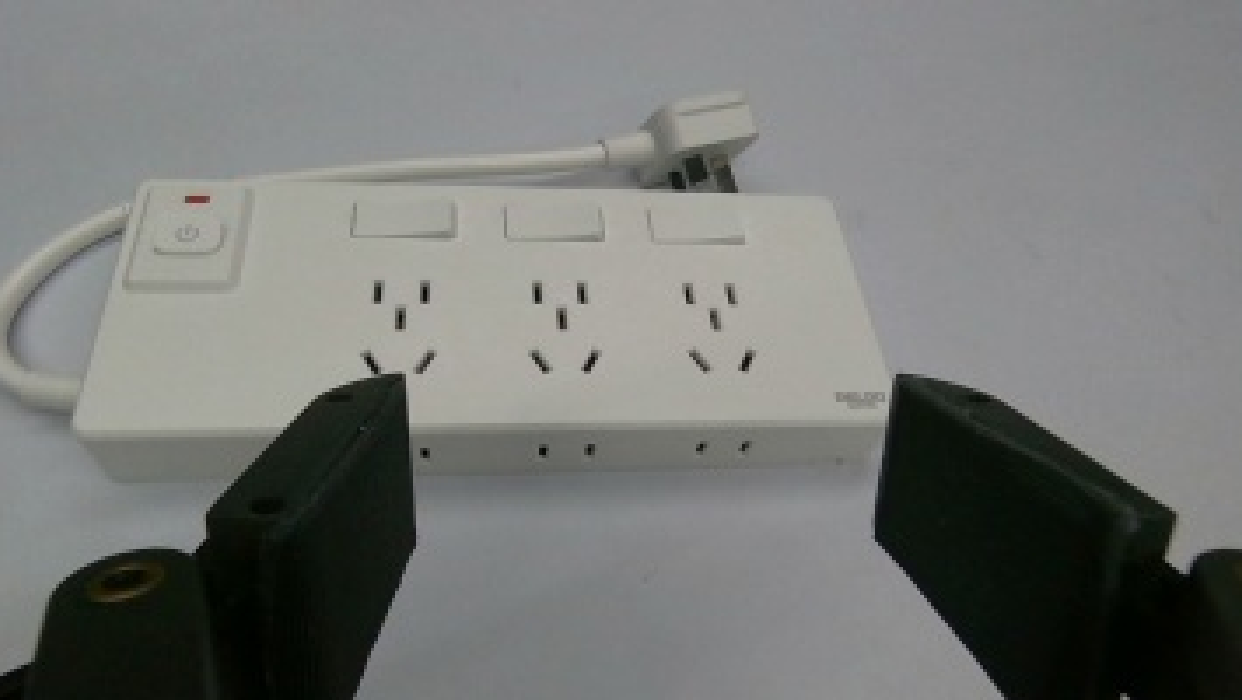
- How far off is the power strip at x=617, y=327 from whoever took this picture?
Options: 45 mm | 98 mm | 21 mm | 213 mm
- 213 mm
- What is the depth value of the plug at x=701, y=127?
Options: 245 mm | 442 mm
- 245 mm
